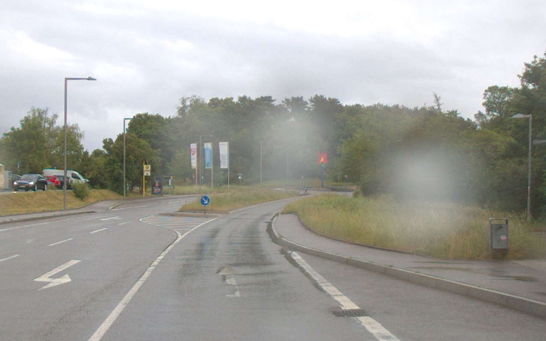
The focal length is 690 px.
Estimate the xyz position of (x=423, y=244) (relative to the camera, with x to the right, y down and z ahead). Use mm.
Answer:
(3585, 1683, 16703)

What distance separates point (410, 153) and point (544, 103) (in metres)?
19.1

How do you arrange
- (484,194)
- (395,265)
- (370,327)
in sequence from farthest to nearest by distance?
(484,194), (395,265), (370,327)

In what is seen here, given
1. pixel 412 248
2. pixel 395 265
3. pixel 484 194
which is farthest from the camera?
pixel 484 194

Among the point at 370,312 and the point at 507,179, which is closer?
the point at 370,312

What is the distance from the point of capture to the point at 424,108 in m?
52.1

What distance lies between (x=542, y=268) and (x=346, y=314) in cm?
550

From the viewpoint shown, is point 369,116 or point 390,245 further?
point 369,116

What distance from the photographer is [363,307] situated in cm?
990

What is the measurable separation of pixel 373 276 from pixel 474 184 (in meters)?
26.4

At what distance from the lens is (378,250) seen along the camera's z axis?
56.2 feet

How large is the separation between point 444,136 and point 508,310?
44051 millimetres

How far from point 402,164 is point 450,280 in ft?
134

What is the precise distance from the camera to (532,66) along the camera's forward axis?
113 feet

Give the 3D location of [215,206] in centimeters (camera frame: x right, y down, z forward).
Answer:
(-425, 252, 5051)

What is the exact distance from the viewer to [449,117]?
5270 centimetres

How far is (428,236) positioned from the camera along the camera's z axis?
1687cm

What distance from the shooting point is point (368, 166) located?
6482cm

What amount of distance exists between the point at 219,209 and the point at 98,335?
4292cm

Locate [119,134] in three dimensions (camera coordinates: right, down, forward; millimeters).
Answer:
(-17128, -3809, 76329)

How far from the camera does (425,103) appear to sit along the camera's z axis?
170 feet

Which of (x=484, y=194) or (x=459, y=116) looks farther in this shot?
(x=459, y=116)

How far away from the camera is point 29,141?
2763 inches
